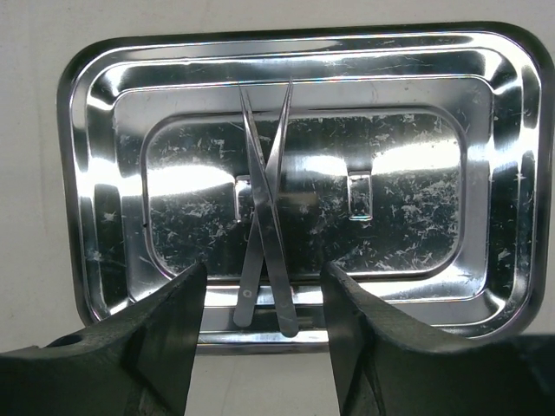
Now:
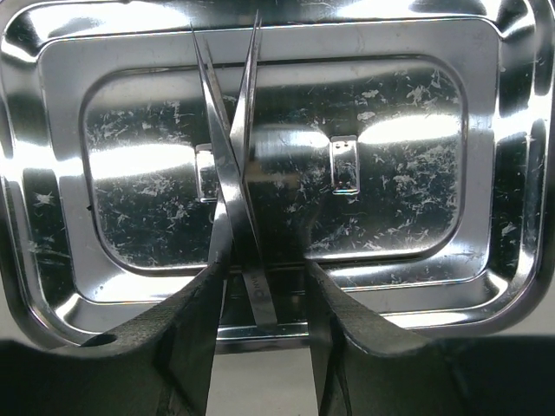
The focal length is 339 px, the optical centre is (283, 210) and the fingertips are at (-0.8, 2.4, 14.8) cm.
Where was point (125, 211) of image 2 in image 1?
[174, 229]
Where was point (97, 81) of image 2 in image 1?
[158, 123]
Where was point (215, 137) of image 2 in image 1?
[253, 170]
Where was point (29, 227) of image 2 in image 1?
[96, 240]
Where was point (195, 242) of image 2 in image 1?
[231, 257]
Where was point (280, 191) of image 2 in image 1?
[304, 216]
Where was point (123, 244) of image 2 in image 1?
[171, 257]
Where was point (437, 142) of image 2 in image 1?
[439, 178]
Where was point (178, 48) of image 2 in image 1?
[225, 97]
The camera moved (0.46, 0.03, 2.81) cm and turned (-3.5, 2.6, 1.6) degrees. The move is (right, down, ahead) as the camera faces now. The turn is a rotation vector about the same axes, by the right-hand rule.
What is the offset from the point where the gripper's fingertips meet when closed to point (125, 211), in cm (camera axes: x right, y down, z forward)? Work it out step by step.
In image 1: (174, 229)
Lens distortion: small
Corrected for the turn = (174, 229) rotated by (3.5, -2.6, -1.6) degrees = (157, 212)
Disparity in x = 157 - 125 = 32 px
Pixels from centre = 157 - 283 = -126 px
Depth = (focal length · move right - pixels from centre · move ahead) / disparity = (339 · 0.46 - (-126) · 2.81) / 32 = (155.94 - (-354.06)) / 32 = 510 / 32 = 15.9 cm
Right of the camera = (x - centre x) · depth / focal length = (125 - 283) · 15.9 / 339 = -7.4 cm
Down from the camera = (y - centre y) · depth / focal length = (211 - 210) · 15.9 / 339 = 0.0 cm
Offset = (right, down, depth) - fingertips = (-7.4, 0.0, 15.9) - (-0.8, 2.4, 14.8) = (-6.6, -2.4, 1.1) cm
Is that point where the fingertips would close? no
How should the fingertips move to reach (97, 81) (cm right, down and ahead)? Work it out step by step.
In image 1: (158, 123)
Lens distortion: small
Corrected for the turn = (158, 123) rotated by (3.5, -2.6, -1.6) degrees = (135, 103)
Disparity in x = 135 - 97 = 38 px
Pixels from centre = 135 - 283 = -148 px
Depth = (focal length · move right - pixels from centre · move ahead) / disparity = (339 · 0.46 - (-148) · 2.81) / 38 = (155.94 - (-415.88)) / 38 = 571.82 / 38 = 15.0 cm
Right of the camera = (x - centre x) · depth / focal length = (97 - 283) · 15.0 / 339 = -8.2 cm
Down from the camera = (y - centre y) · depth / focal length = (81 - 210) · 15.0 / 339 = -5.7 cm
Offset = (right, down, depth) - fingertips = (-8.2, -5.7, 15.0) - (-0.8, 2.4, 14.8) = (-7.4, -8.1, 0.2) cm
Is that point where the fingertips would close? no
